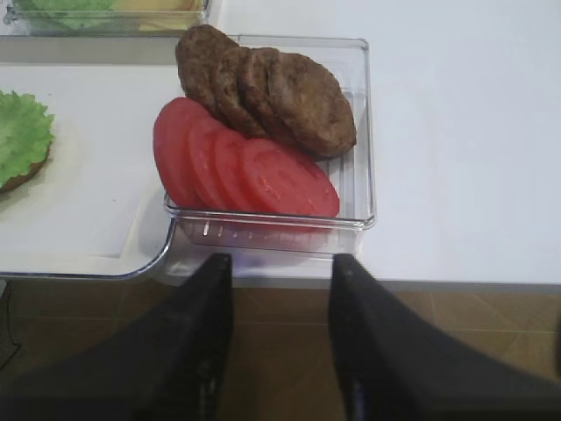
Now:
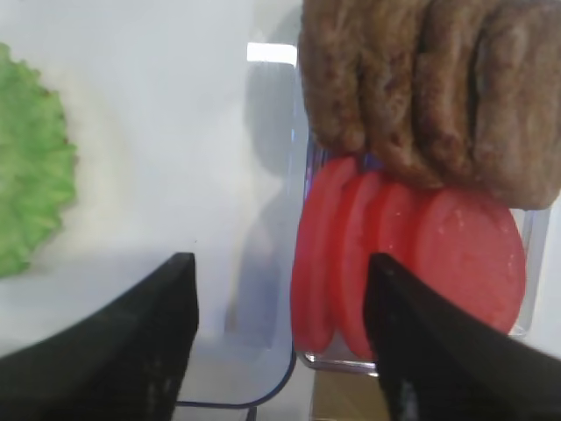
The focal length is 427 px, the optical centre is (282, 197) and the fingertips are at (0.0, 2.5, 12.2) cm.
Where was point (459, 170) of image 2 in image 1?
[265, 112]
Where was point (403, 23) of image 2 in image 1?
[230, 53]
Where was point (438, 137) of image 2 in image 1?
[247, 89]
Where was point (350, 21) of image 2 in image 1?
[201, 44]
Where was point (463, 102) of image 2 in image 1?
[262, 80]
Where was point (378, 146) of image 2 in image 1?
[220, 100]
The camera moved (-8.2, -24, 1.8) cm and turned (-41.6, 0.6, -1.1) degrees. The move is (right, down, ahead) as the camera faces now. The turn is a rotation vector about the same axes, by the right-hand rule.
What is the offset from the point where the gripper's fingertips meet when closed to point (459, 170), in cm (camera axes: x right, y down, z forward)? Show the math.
Match in image 1: (265, 112)
Lens distortion: small
Without the rotation = (265, 112) rotated by (41.6, -0.6, 1.1) degrees = (255, -368)
Parallax in y = -368 - 170 = -538 px
Pixels from centre = -368 - 197 = -565 px
Depth = (focal length · move down - pixels from centre · move ahead) / parallax = (427 · (-24) - (-565) · 1.8) / (-538) = (-10248 - (-1017)) / (-538) = -9231 / (-538) = 17.2 cm
Right of the camera = (x - centre x) · depth / focal length = (459 - 282) · 17.2 / 427 = 7.1 cm
Down from the camera = (y - centre y) · depth / focal length = (170 - 197) · 17.2 / 427 = -1.1 cm
From the fingertips = (right, down, depth) - fingertips = (7.1, -1.1, 17.2) - (0.0, 2.5, 12.2) = (7.1, -3.6, 5.0) cm
Between the fingers? no
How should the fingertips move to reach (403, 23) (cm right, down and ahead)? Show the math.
Match in image 1: (230, 53)
Lens distortion: small
Without the rotation = (230, 53) rotated by (41.6, -0.6, 1.1) degrees = (186, -554)
Parallax in y = -554 - 23 = -577 px
Pixels from centre = -554 - 197 = -751 px
Depth = (focal length · move down - pixels from centre · move ahead) / parallax = (427 · (-24) - (-751) · 1.8) / (-577) = (-10248 - (-1351.8)) / (-577) = -8896.2 / (-577) = 15.4 cm
Right of the camera = (x - centre x) · depth / focal length = (403 - 282) · 15.4 / 427 = 4.4 cm
Down from the camera = (y - centre y) · depth / focal length = (23 - 197) · 15.4 / 427 = -6.3 cm
From the fingertips = (right, down, depth) - fingertips = (4.4, -6.3, 15.4) - (0.0, 2.5, 12.2) = (4.4, -8.8, 3.2) cm
Between the fingers? no
